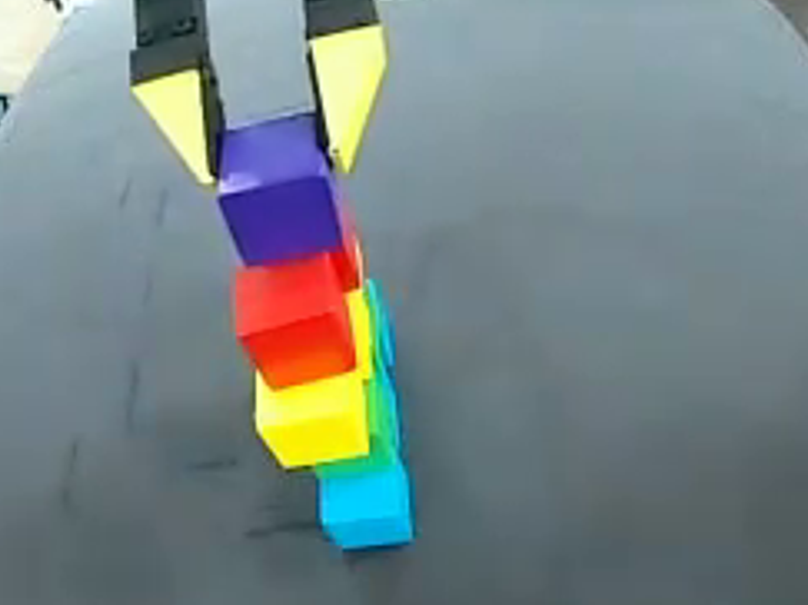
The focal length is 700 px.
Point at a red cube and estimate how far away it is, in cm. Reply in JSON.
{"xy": [290, 327], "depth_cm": 20.1}
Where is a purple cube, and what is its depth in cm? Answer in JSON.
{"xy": [277, 177], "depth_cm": 17.9}
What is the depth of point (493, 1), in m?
0.491
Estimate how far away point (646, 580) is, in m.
0.256
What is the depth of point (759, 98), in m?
0.387
